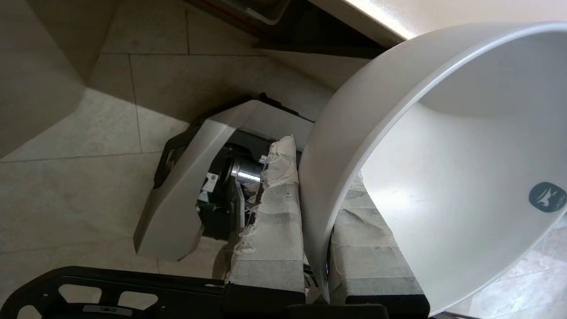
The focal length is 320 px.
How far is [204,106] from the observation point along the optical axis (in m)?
1.110

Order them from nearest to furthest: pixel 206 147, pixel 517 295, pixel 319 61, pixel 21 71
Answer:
pixel 21 71 → pixel 319 61 → pixel 206 147 → pixel 517 295

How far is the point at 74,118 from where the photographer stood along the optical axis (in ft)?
3.284

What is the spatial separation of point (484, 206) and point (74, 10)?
2.467ft

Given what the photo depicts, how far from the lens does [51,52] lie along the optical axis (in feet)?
1.897

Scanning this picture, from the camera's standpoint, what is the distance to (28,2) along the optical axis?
435mm

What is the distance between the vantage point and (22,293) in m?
0.263

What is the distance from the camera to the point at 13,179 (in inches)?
39.60

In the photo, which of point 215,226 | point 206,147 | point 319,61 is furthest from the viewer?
point 215,226

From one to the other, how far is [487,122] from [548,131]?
0.79 inches

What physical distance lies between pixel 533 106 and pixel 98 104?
44.71 inches

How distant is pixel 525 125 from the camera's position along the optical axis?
4.89 inches

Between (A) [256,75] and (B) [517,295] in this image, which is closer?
(A) [256,75]

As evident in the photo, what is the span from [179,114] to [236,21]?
0.363 m

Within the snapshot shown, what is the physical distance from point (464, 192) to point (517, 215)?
2.2 centimetres

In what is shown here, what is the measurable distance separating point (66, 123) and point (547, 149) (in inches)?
46.82

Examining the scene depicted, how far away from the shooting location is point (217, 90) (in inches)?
43.73

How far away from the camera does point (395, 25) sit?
0.828 ft

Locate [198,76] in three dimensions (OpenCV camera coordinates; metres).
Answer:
(-0.289, -0.282, 1.075)

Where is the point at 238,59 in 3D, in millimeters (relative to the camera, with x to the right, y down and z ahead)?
(-157, -344, 1099)

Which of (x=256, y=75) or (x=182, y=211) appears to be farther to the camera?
(x=256, y=75)

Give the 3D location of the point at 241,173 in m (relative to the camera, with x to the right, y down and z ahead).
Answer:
(-0.135, 0.044, 1.003)

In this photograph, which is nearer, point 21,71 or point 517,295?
point 21,71
